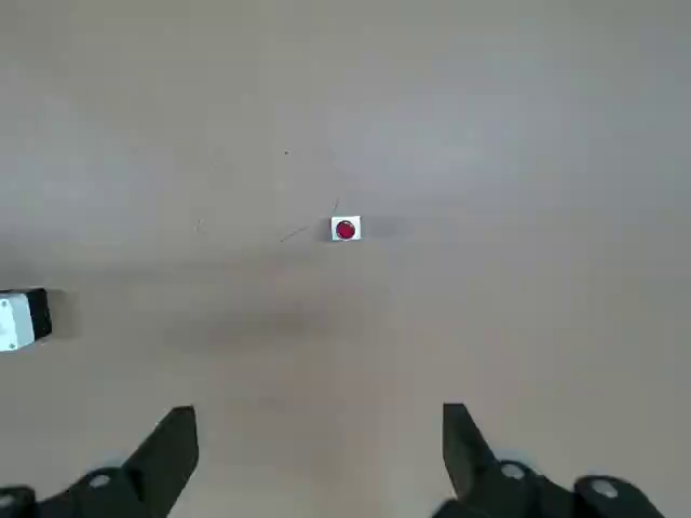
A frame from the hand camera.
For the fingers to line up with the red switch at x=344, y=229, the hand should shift 5 mm right.
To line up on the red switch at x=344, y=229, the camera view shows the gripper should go up.
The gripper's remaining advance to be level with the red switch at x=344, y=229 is 367 mm.
